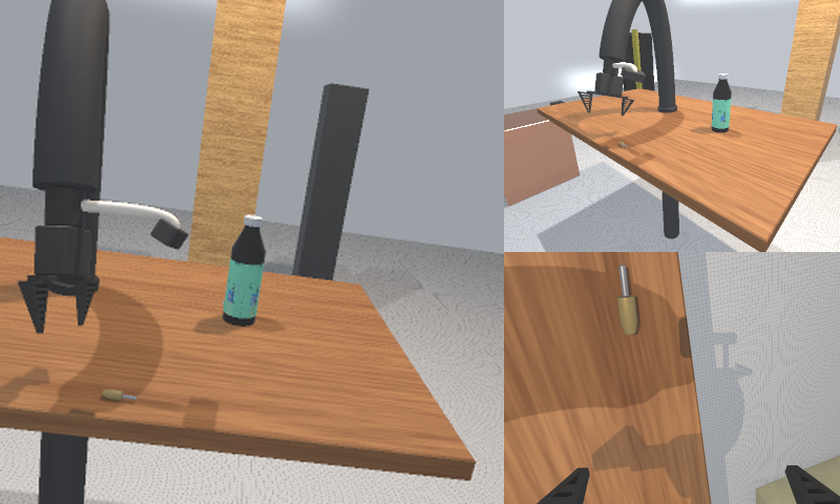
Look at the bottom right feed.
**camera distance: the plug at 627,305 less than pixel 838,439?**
Yes

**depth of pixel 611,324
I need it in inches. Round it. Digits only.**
8

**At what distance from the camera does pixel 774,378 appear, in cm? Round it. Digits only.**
122

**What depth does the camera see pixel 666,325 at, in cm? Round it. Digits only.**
20

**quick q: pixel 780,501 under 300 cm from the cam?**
Yes

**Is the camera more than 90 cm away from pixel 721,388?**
Yes

